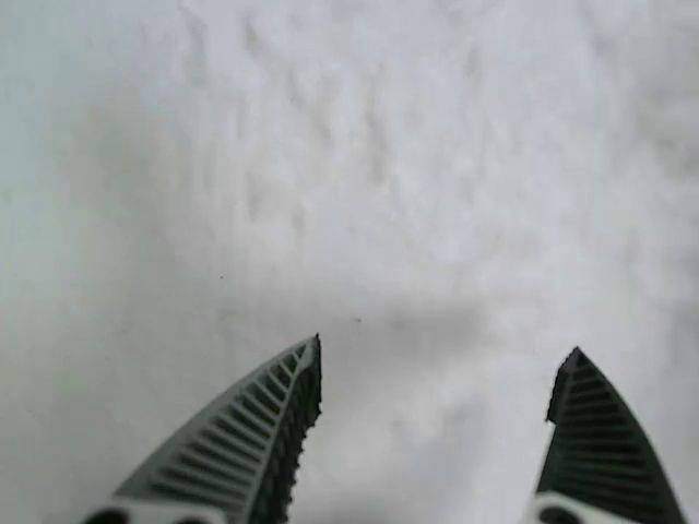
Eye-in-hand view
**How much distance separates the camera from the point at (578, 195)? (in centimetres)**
14.2 centimetres

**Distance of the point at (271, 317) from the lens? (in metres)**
0.161 metres

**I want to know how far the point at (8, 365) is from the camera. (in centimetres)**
18.3 centimetres

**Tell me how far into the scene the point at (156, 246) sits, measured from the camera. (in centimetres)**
17.1 centimetres

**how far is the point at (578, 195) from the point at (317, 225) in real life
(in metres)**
0.078 metres

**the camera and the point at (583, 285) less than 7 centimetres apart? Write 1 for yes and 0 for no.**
0

